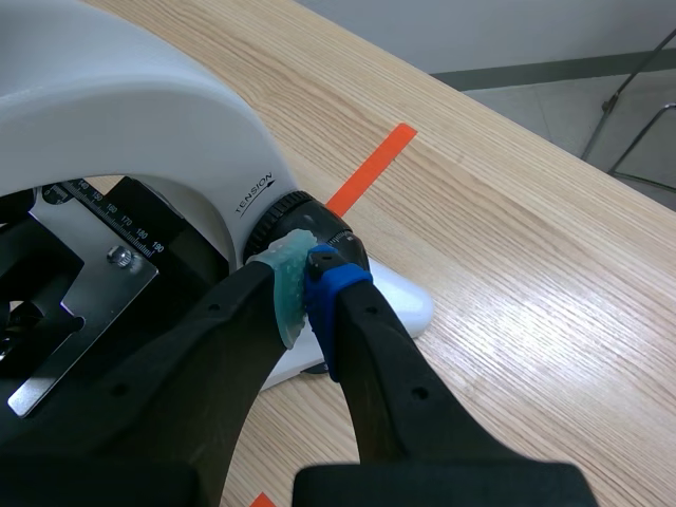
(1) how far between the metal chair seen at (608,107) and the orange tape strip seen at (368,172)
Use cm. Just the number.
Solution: 125.8
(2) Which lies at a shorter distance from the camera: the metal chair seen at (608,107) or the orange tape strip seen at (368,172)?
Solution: orange tape strip
